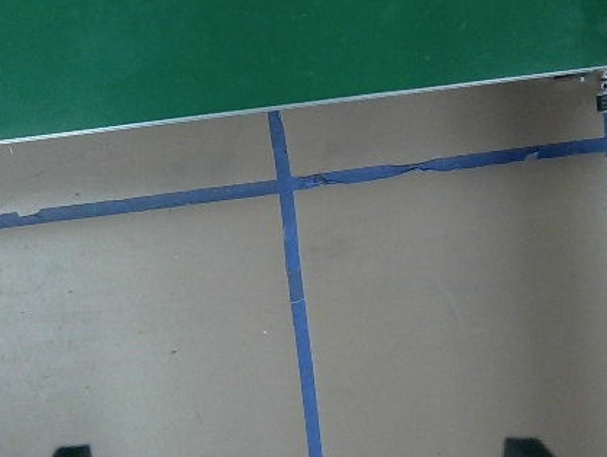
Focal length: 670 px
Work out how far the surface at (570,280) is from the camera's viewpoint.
51.4cm

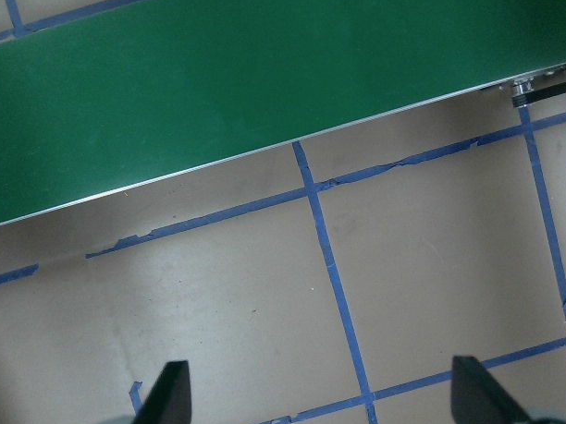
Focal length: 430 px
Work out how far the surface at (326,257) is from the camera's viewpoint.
46.4cm

